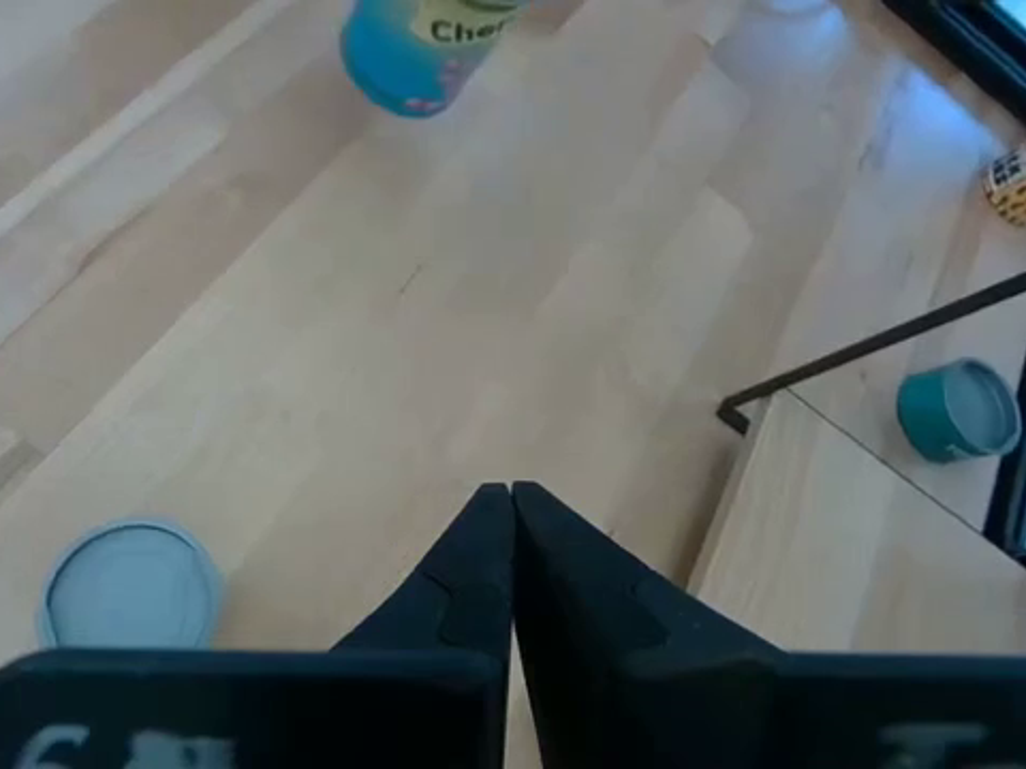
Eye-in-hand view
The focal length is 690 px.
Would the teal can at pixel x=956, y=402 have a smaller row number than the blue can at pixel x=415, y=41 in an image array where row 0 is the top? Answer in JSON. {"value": "no"}
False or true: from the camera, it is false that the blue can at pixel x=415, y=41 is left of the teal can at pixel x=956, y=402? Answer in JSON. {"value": "false"}
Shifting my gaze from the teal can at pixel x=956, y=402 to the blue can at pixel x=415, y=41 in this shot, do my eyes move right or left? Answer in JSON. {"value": "left"}
